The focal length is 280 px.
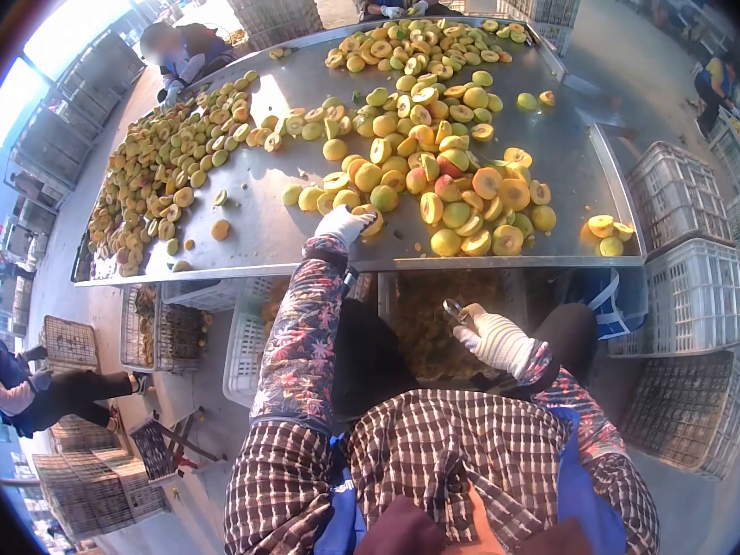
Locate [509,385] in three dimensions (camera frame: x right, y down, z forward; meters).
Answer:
(0.258, 0.201, 0.454)

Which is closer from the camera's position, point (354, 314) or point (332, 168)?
point (354, 314)

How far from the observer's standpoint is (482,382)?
1.681ft

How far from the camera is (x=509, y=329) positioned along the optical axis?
378 millimetres

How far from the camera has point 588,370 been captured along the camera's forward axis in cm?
38.0

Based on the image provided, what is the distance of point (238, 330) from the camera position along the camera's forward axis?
2.560 feet

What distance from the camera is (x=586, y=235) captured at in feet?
1.657

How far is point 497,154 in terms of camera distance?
58.1 centimetres

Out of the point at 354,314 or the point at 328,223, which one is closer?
the point at 328,223

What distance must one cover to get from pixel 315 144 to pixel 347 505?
2.599ft

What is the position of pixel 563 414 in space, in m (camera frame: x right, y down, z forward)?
(0.257, 0.182, 0.281)

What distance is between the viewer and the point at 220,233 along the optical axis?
683 millimetres

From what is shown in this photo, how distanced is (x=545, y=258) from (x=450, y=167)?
26.3cm

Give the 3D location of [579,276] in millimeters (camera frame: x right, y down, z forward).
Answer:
(642, -8, 701)

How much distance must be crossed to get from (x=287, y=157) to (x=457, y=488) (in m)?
0.814

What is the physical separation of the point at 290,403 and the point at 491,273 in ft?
2.469

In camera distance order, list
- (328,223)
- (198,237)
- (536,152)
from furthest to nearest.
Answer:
(198,237)
(536,152)
(328,223)

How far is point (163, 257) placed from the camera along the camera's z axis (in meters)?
0.723

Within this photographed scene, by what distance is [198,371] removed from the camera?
103.2 centimetres

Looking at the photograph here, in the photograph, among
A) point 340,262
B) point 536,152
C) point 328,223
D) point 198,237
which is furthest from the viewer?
point 198,237

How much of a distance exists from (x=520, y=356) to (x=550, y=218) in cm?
33.7

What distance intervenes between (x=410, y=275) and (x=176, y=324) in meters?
0.960

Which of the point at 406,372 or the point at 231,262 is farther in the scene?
the point at 231,262
